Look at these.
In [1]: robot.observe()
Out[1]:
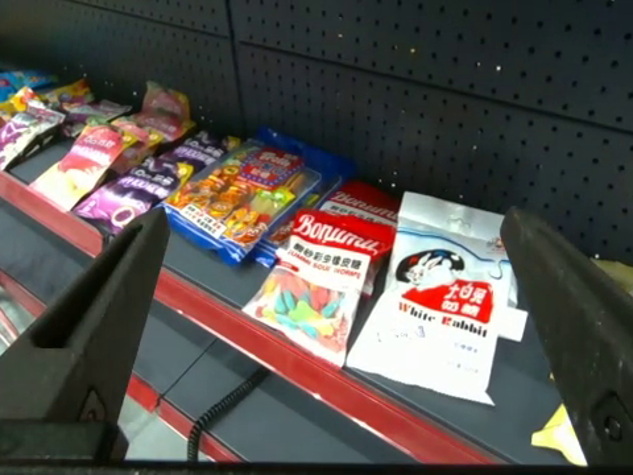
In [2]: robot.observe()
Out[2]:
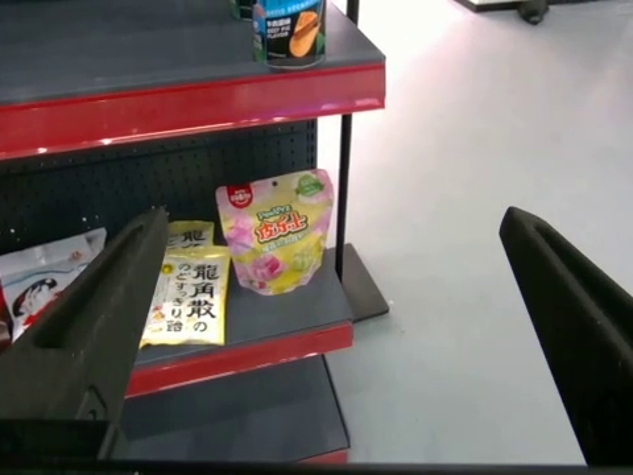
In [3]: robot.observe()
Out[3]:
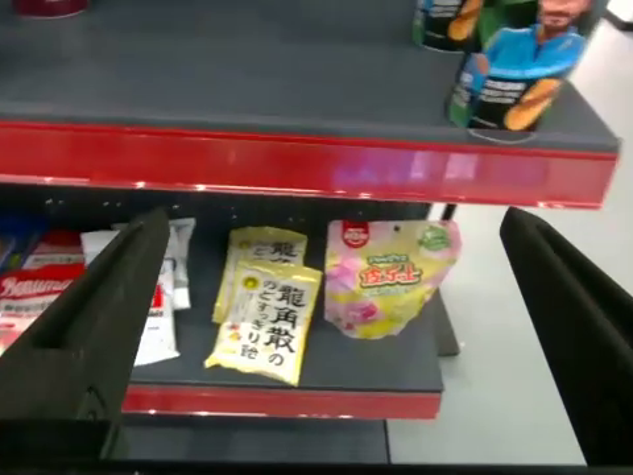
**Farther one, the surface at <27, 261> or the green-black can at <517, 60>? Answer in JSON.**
{"result": "surface at <27, 261>"}

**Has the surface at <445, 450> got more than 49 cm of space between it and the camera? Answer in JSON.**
{"result": true}

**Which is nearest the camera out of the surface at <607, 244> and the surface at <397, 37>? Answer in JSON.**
{"result": "surface at <397, 37>"}

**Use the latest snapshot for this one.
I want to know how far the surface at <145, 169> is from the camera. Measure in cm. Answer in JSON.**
{"result_cm": 27.9}

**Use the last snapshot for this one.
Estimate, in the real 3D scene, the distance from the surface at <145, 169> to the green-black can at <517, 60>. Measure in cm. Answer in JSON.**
{"result_cm": 23.3}

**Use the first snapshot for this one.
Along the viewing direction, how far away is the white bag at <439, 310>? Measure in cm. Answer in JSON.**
{"result_cm": 44.7}

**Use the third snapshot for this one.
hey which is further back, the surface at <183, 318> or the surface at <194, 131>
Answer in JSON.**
{"result": "surface at <183, 318>"}

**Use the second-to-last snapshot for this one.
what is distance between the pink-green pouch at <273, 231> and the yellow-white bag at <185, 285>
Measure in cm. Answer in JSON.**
{"result_cm": 18.4}

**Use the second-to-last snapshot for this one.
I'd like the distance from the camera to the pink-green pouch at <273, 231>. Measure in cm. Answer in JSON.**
{"result_cm": 65.6}

